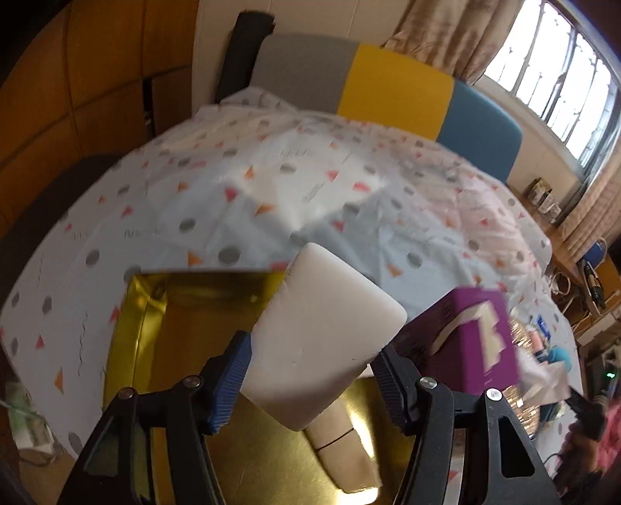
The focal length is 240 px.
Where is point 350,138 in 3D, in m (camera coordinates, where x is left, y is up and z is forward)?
(-0.123, 0.392, 0.620)

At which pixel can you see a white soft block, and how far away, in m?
[322, 322], 0.112 m

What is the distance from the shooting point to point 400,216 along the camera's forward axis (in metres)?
0.45

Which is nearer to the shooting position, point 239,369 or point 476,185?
point 239,369

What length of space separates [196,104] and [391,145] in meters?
1.15

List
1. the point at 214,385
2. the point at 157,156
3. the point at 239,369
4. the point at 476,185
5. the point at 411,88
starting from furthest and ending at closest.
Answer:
the point at 411,88, the point at 476,185, the point at 157,156, the point at 239,369, the point at 214,385

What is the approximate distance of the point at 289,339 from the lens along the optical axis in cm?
11.5

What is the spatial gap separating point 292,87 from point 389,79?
357mm

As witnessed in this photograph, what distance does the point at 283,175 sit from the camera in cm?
40.7

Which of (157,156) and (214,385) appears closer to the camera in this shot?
(214,385)

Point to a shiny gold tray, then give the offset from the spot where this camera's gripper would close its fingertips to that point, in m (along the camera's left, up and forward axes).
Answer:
[186,310], offset (0.145, -0.012, 0.124)

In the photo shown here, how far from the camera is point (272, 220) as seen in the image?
0.35m

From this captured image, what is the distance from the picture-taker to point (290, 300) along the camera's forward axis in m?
0.12

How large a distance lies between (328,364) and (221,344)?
17.1 centimetres

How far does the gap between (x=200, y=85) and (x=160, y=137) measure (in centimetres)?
77.5

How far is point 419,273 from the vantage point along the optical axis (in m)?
0.36

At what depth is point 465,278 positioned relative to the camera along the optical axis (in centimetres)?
36.6

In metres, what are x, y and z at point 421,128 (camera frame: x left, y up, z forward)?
(-0.412, 0.519, 0.685)

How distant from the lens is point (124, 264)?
10.72 inches

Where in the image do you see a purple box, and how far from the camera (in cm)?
(473, 338), 15.8 cm
